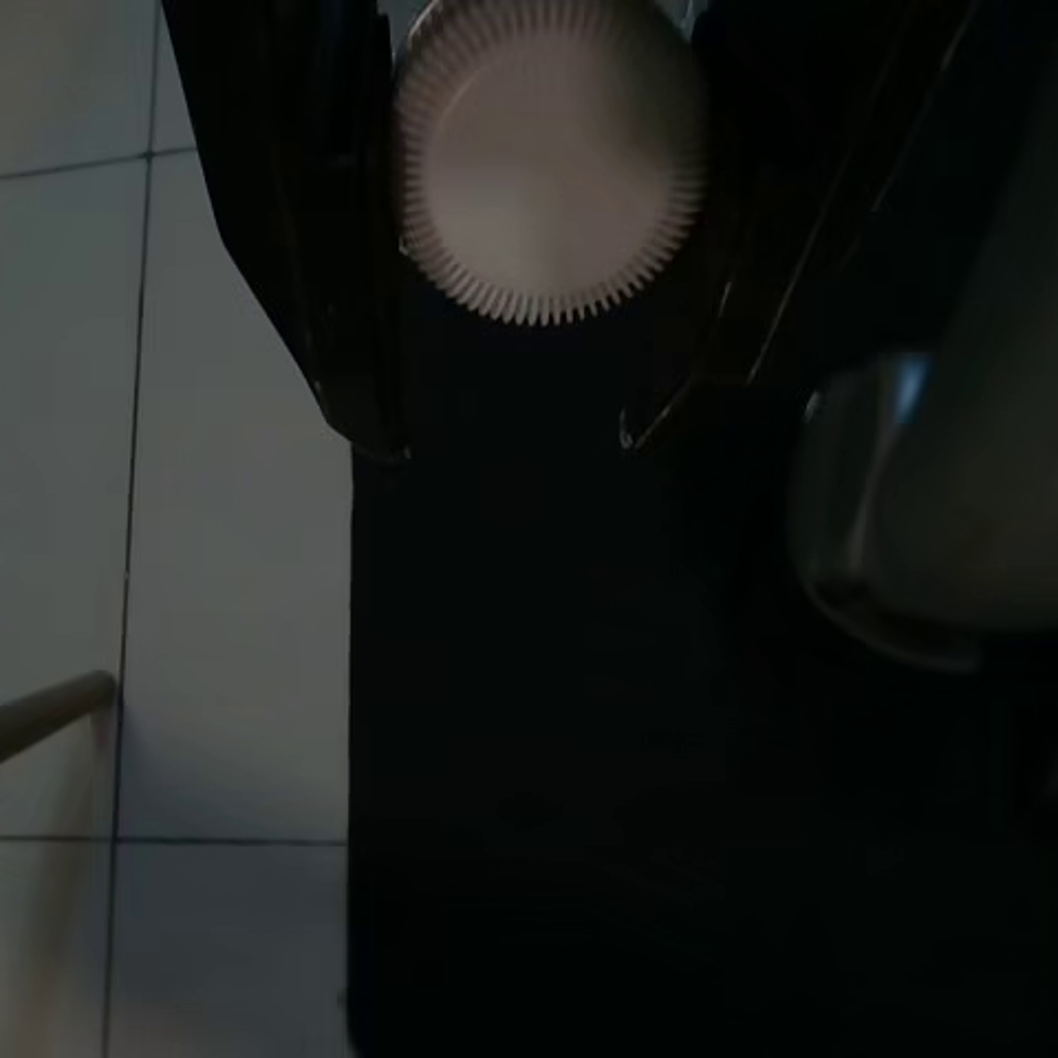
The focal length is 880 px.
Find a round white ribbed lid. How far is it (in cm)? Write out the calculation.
Position in the image: (547, 115)
Endpoints: (397, 162), (704, 162)
Apparent size = 704 - 397 = 307 px
True size: about 2.7 cm
Depth = focal length * true size / apparent size = 880 * 2.7 / 307 = 7.7 cm
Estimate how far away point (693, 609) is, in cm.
57.7
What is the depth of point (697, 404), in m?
0.094
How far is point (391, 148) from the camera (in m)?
0.075
